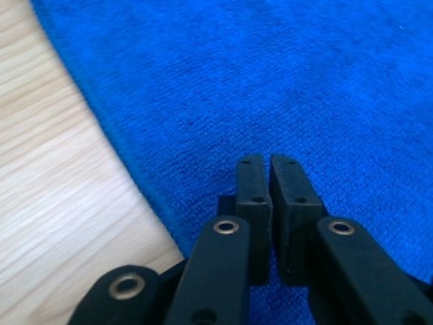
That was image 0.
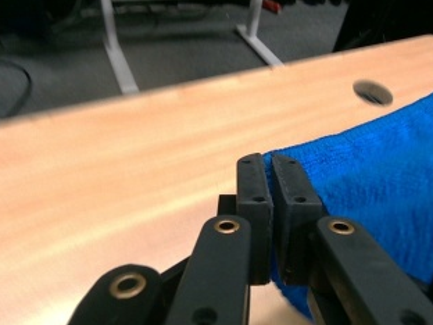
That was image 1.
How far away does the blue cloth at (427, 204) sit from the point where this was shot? 11.0 centimeters
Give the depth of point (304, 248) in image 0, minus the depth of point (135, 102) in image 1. -22.0 centimeters
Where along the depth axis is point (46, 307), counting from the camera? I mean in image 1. 17.6 centimeters
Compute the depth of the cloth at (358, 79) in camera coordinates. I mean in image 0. 17.6 centimeters
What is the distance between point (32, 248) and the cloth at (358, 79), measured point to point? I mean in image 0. 18.8 centimeters
